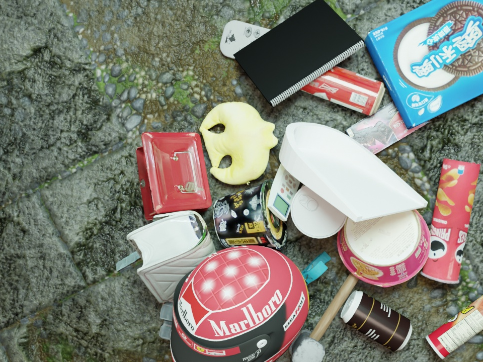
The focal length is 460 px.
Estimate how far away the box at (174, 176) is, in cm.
91.9
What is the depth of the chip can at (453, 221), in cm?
88.7
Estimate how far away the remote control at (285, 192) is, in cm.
89.4
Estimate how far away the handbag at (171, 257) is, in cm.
87.5
